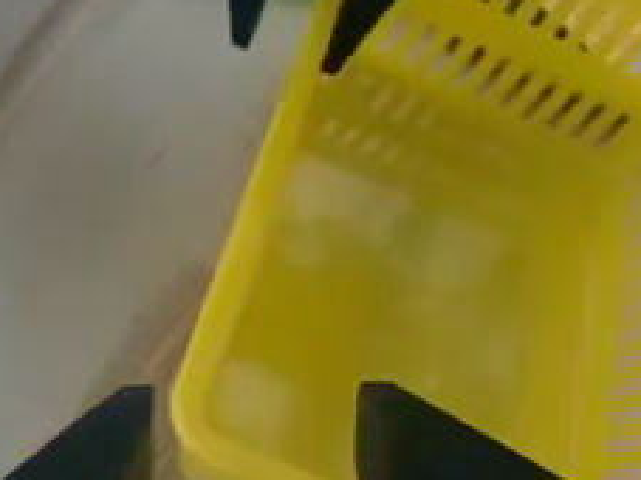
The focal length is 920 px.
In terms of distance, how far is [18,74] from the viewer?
21.3 centimetres

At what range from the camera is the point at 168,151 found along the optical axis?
0.721 feet

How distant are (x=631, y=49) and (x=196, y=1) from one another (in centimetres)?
11.2

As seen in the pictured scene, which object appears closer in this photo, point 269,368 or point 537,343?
point 269,368

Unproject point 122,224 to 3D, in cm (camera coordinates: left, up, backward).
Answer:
(4.6, 0.4, -20.6)

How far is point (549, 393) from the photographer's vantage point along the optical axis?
0.741 ft

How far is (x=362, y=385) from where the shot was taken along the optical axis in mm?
111

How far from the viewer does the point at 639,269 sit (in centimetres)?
24.2

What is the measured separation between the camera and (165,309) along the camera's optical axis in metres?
0.201

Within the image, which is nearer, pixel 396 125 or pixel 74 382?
pixel 74 382

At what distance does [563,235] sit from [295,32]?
89 mm

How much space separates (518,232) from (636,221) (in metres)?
0.031

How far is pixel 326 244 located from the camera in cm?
22.2

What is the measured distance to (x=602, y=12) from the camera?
240 millimetres

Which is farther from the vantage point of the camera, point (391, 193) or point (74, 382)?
point (391, 193)

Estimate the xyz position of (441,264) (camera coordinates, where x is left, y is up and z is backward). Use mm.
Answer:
(-29, -6, -232)

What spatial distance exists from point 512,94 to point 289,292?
0.087 meters

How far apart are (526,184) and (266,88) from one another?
2.91 inches

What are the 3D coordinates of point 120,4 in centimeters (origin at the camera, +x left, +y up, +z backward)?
(5.3, 6.2, -23.4)

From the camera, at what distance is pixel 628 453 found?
213 millimetres

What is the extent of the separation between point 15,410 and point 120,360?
0.025 metres
